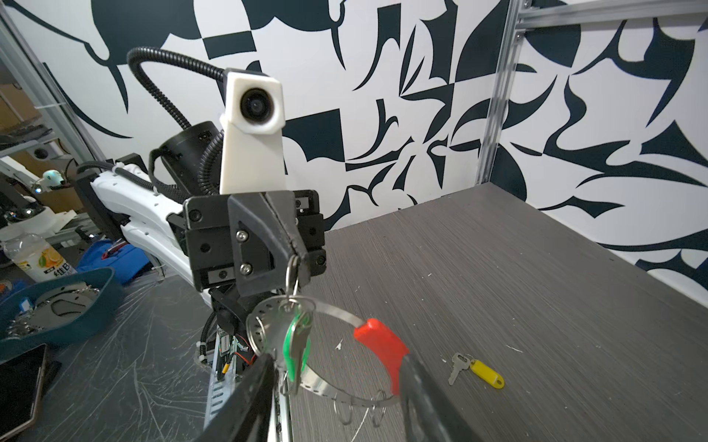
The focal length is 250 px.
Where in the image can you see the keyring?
[337,312]

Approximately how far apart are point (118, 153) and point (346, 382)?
25.43 inches

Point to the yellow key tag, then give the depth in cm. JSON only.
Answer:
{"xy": [486, 372], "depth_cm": 38.3}

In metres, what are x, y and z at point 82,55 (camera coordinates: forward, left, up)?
(0.454, 0.467, 0.291)

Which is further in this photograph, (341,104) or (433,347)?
(341,104)

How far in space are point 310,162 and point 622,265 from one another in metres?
0.717

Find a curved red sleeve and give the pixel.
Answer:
[383,340]

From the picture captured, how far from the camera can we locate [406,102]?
2.189ft

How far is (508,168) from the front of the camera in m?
0.764

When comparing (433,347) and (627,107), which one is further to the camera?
(627,107)

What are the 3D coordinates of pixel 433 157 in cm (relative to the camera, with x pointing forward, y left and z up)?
(78.1, -30.3, 19.6)

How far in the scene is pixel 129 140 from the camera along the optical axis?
1.772 feet

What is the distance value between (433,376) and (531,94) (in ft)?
2.283

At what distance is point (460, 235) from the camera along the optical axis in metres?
0.632

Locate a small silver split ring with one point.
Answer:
(292, 267)

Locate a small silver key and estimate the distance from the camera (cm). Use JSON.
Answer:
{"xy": [455, 365], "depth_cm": 40.0}

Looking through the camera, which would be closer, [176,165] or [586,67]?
[176,165]

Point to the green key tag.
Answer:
[287,344]

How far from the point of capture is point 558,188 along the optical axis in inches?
25.08

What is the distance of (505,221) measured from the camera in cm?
65.5

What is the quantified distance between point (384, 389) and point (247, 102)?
16.25 inches

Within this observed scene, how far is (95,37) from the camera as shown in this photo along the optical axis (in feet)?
1.467

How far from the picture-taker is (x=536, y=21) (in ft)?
1.878
